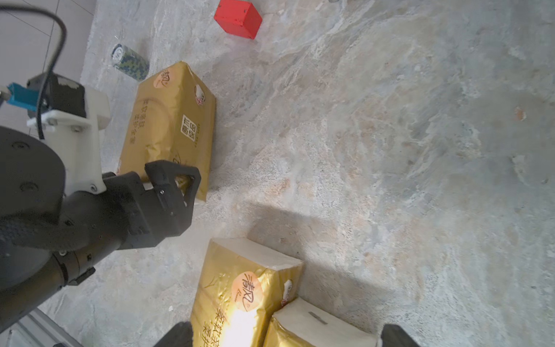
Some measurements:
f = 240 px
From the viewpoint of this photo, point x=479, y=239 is 196 mm away.
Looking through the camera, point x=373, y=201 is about 242 mm away.
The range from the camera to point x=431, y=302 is 202 mm.
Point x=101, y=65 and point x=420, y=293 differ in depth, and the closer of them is point x=420, y=293.
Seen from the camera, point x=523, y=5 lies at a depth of 216 mm.
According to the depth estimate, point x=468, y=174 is 209 mm from the camera.
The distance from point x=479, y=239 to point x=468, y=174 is 52 mm.
